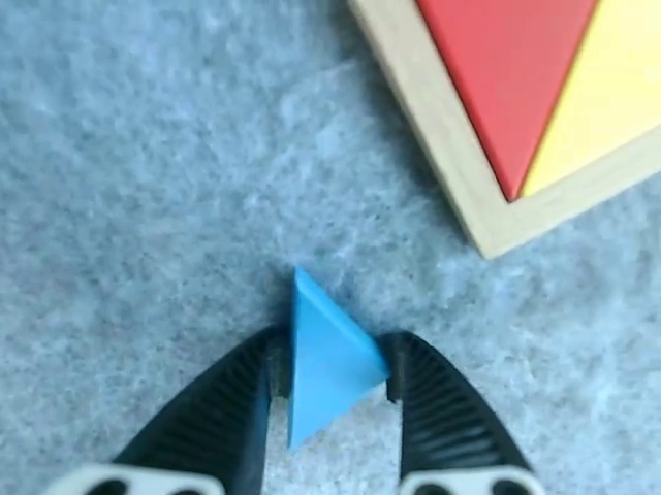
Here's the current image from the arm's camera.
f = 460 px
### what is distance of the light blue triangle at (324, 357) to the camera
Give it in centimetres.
10.7cm

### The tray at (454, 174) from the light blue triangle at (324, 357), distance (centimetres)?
5.0cm

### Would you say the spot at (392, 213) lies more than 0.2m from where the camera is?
no

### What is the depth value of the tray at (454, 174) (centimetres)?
9.3cm

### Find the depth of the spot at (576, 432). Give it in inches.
5.1in

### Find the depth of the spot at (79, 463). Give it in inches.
5.0in

